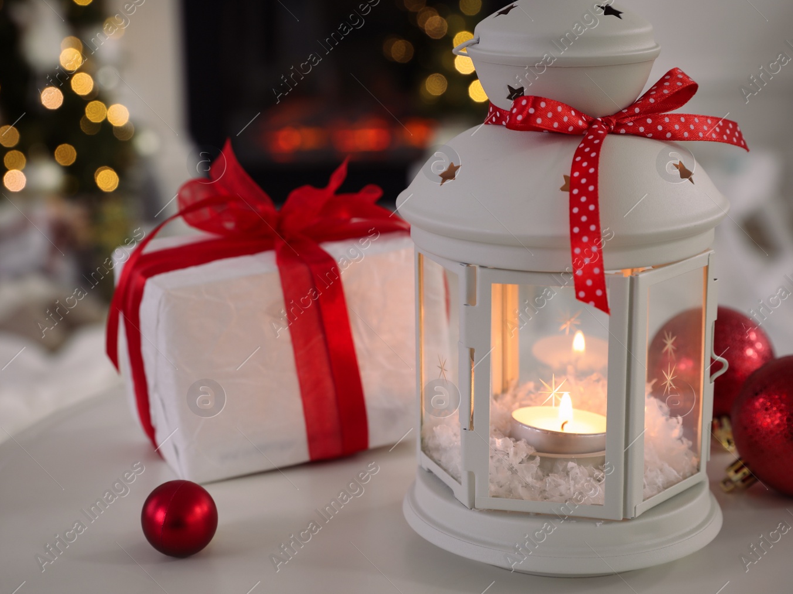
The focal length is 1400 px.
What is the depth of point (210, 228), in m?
0.652
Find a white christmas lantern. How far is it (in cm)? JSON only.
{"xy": [567, 303], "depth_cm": 54.3}
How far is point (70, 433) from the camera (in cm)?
69.1
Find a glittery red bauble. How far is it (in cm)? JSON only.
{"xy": [738, 355], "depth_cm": 63.2}
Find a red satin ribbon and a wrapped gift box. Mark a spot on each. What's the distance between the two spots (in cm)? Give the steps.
Red satin ribbon: pixel (298, 278), depth ≈ 62.4 cm
Wrapped gift box: pixel (254, 354), depth ≈ 62.4 cm
Offset in the image plane ≈ 3.9 cm
Depth offset = 62.4 − 62.4 = 0.0 cm
Total distance = √(offset in the image plane² + depth offset²) = √(3.9² + 0.0²) = 3.9 cm
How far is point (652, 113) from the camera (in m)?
0.541
